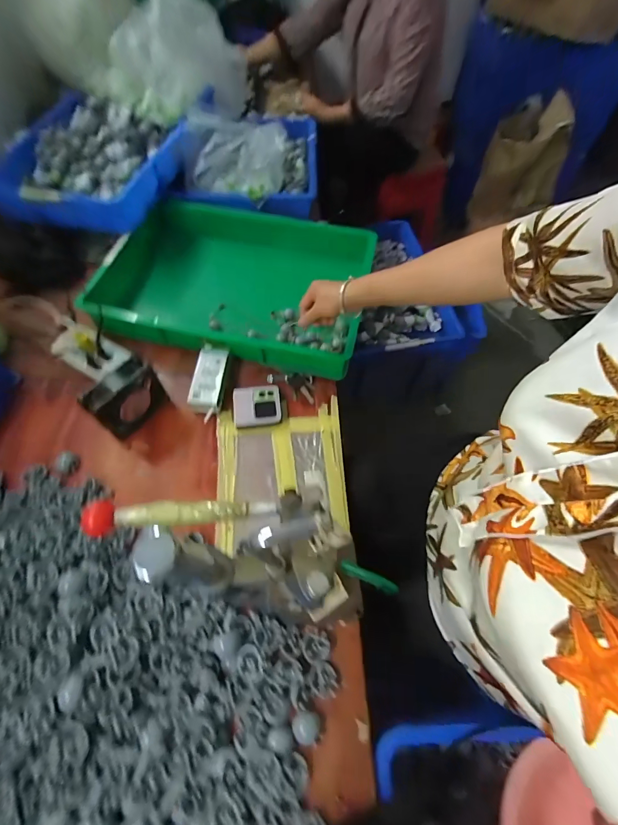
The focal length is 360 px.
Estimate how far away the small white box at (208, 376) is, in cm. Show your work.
Opposite edges: (217, 347), (202, 413)
True size ≈ 12.8 cm
Size in the image = sqrt((217 - 202)^2 + (413 - 347)^2) = 68 px
Distance from the camera = focal length * true size / size in the image = 360 * 12.8 / 68 = 67.8 cm
